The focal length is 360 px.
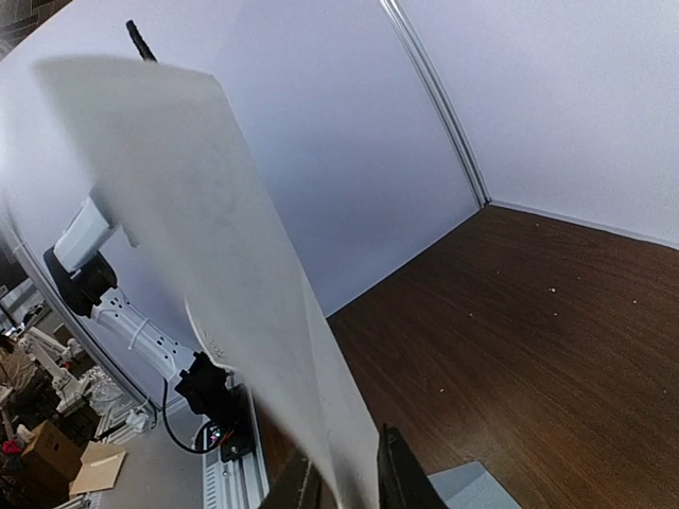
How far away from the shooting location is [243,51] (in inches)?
25.67

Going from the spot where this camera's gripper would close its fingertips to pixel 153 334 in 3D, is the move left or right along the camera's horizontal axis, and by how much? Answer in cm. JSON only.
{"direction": "left", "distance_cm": 32.6}

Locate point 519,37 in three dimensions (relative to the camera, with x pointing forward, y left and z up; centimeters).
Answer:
(50.1, -30.5, 37.5)

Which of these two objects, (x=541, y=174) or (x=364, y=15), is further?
(x=364, y=15)

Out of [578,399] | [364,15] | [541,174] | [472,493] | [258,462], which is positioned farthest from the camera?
[364,15]

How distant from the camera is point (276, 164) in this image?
2.405ft

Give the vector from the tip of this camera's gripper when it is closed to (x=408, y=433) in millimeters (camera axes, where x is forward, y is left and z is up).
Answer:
(335, -83, -183)

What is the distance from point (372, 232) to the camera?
0.837 meters

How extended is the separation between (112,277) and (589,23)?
846mm

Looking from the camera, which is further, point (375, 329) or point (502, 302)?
point (375, 329)

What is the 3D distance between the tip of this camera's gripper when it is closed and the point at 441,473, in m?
0.344

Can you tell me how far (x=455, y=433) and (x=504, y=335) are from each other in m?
0.169

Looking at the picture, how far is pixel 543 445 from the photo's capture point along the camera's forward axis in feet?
1.024

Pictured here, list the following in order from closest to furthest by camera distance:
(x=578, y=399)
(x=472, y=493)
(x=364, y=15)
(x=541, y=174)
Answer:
(x=472, y=493), (x=578, y=399), (x=541, y=174), (x=364, y=15)

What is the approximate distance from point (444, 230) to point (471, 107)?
12.53 inches

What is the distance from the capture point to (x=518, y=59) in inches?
21.18

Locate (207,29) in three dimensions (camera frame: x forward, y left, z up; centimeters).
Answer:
(61.5, 28.6, 46.6)

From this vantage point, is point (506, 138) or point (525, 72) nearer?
point (525, 72)

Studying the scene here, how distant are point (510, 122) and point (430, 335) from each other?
46.3cm

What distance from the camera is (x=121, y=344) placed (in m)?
0.709

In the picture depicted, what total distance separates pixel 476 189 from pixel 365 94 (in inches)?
14.94

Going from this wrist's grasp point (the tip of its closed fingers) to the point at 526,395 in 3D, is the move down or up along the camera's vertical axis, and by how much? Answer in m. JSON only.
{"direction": "down", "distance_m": 0.122}

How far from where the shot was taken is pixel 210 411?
56.2 centimetres

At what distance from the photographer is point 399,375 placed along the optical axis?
530 millimetres

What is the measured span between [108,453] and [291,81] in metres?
0.989

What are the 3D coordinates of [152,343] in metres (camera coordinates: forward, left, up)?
(0.533, 0.323, -0.153)

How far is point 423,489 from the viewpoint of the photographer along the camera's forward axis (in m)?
0.061
